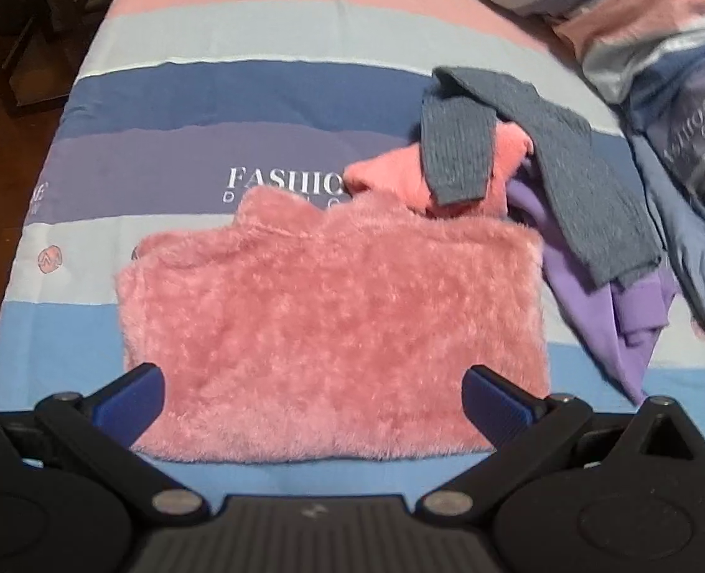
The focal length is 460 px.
Give me the range from the camera to point 256,443. In mm, please. A rough figure will do.
I'd say 435 mm.
Please tell me whether point 369,180 or point 351,413 is farther from the camera.
Point 369,180 is farther.
Which sits closer to the camera, point 241,226 or point 166,157, in this frame?
Point 241,226 is closer to the camera.
closer to camera: point 463,196 or point 229,69?
I'd say point 463,196.
